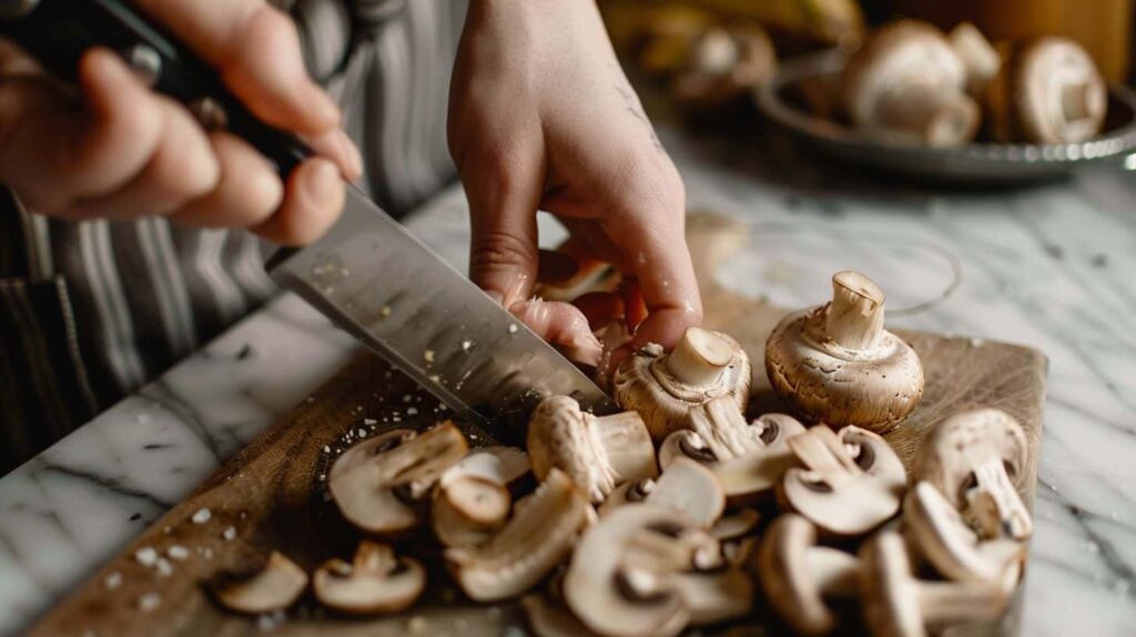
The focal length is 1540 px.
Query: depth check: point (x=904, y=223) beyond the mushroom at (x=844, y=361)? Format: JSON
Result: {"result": true}
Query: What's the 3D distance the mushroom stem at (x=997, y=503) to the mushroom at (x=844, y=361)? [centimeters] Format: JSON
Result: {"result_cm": 7.3}
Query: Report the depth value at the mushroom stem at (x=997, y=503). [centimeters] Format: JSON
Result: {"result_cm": 44.2}
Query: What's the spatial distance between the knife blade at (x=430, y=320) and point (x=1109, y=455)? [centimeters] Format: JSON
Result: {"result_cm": 23.3}
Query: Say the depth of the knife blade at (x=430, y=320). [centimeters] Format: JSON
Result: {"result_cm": 48.3}
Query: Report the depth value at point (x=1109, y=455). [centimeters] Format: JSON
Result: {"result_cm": 51.8}
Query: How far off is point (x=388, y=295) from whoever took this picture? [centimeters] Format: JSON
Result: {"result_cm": 47.5}
